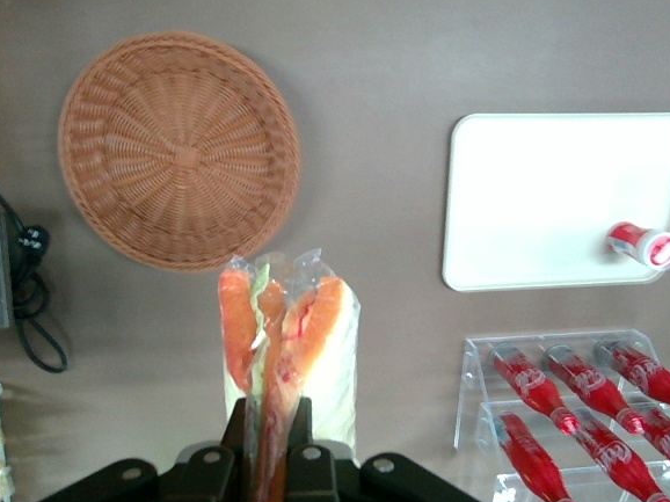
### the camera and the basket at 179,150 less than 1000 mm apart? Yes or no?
Yes.

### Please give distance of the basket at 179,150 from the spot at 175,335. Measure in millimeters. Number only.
281

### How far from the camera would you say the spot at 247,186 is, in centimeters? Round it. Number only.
62

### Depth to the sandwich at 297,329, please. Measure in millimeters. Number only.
168

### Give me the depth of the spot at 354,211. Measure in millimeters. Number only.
660

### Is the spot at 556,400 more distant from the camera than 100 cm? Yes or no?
No.

